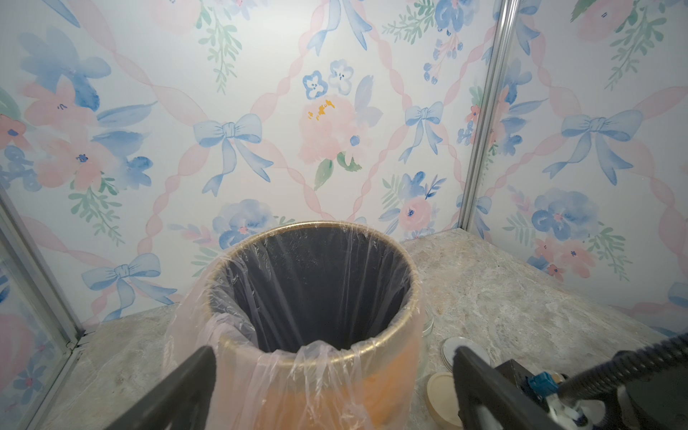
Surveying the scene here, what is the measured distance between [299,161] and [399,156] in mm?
320

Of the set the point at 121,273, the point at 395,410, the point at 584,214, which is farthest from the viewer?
the point at 584,214

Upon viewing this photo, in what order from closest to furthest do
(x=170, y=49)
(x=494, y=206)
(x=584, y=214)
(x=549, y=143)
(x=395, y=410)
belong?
(x=395, y=410) → (x=170, y=49) → (x=584, y=214) → (x=549, y=143) → (x=494, y=206)

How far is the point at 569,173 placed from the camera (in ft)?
2.100

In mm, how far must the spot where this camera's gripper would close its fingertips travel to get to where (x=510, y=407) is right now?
56

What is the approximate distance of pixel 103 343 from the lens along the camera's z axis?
1.616ft

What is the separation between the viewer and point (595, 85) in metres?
0.567

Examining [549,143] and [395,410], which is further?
[549,143]

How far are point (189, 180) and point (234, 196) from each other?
0.099m

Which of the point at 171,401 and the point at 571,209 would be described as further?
the point at 571,209

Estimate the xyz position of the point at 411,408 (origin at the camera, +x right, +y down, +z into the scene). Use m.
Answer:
(0.114, 0.278, 0.377)

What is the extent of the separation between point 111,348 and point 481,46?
3.858 ft

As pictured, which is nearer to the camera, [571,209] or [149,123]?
[149,123]

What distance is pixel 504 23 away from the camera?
70.2 cm

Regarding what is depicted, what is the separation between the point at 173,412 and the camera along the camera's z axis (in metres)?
0.066

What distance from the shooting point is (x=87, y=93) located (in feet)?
1.403

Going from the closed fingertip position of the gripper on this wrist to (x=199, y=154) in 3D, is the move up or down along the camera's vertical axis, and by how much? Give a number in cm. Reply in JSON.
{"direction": "up", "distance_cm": 18.4}

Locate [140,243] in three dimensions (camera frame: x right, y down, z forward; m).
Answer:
(-0.448, 0.050, 0.542)

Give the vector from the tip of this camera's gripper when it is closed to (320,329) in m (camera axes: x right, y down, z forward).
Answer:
(-0.029, 0.107, 0.275)

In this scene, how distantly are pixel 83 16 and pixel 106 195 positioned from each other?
287 millimetres

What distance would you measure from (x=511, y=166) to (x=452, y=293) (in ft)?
1.536

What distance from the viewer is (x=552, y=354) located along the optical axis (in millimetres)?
452

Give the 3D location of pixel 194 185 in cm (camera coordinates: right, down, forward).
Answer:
(-33.0, -7.4, 54.8)

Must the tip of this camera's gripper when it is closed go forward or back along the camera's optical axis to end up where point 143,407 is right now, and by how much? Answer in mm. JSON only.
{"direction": "back", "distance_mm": 35}

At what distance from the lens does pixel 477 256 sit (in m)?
0.745

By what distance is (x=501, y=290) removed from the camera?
0.609 m

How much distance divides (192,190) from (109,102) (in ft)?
0.652
